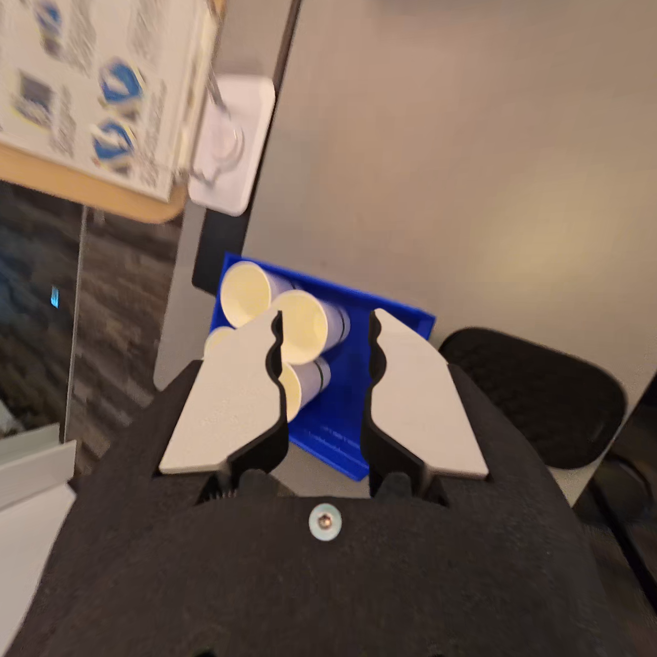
Looking through the camera, the black chair located at (533, 398) is about 31 centimetres away.
Of the surface at (327, 156) and the surface at (44, 180), the one in front from the camera's view is the surface at (44, 180).
In camera coordinates, the surface at (637, 393) has a depth of 29 centimetres.
The surface at (44, 400) lies at roughly 282 centimetres from the camera.
In camera coordinates, the surface at (249, 338) has a depth of 10 centimetres.
The range from the camera to the surface at (238, 86) is 49 centimetres.
The depth of the surface at (369, 88) is 39 centimetres.
